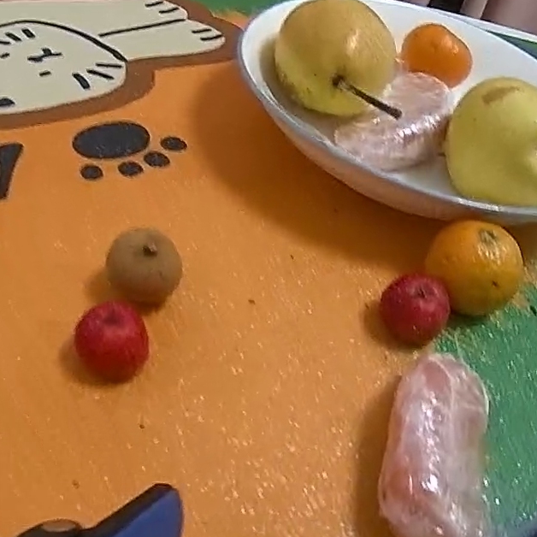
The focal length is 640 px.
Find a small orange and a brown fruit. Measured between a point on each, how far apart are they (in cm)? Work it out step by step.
Small orange: at (473, 256), depth ≈ 24.0 cm
Brown fruit: at (140, 263), depth ≈ 20.6 cm
Difference in the image plane ≈ 11.8 cm
Depth difference = 24.0 − 20.6 = 3.4 cm
Straight-line distance = √(difference in the image plane² + depth difference²) = √(11.8² + 3.4²) = 12.3 cm
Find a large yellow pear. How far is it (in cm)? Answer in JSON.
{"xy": [330, 44], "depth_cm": 26.6}
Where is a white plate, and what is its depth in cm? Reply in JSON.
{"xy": [421, 190], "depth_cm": 24.0}
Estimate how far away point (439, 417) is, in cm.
19.7
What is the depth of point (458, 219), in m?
0.261
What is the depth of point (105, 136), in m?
0.274
